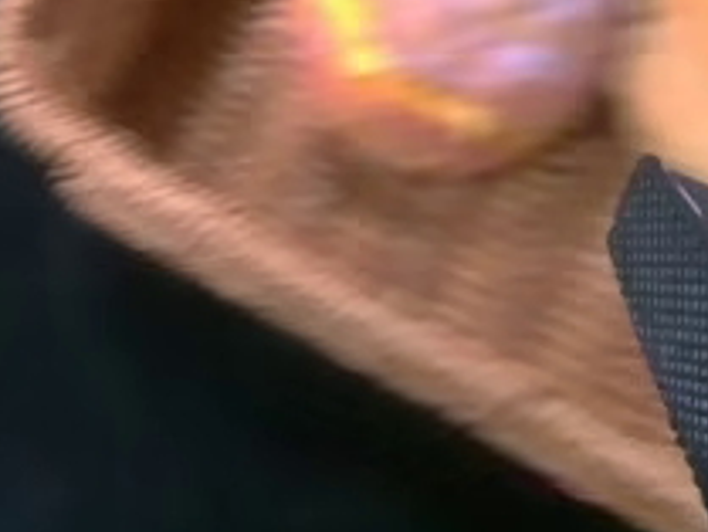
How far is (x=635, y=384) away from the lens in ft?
0.896

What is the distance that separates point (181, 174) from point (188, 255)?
0.073 ft

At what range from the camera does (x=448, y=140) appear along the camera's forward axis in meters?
0.251

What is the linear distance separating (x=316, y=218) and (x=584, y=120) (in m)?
0.069

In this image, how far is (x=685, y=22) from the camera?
0.244 meters

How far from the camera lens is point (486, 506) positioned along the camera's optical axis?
272 mm

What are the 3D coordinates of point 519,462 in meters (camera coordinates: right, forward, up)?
(0.038, 0.275, -0.046)

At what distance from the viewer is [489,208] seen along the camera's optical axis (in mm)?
282

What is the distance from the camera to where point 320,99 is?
0.250m

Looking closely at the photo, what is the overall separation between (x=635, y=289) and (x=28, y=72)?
14.3 centimetres

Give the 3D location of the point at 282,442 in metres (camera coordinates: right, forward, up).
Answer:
(-0.018, 0.274, -0.043)

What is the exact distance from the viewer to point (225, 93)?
0.285 meters

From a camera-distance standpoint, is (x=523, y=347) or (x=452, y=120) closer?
(x=452, y=120)

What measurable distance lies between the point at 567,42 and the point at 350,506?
0.118 meters

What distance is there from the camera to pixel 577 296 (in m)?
0.278

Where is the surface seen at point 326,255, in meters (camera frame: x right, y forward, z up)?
(-0.008, 0.278, 0.003)

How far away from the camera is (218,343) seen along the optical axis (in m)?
0.278

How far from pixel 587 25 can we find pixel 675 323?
0.425 feet

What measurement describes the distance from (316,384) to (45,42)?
0.106m
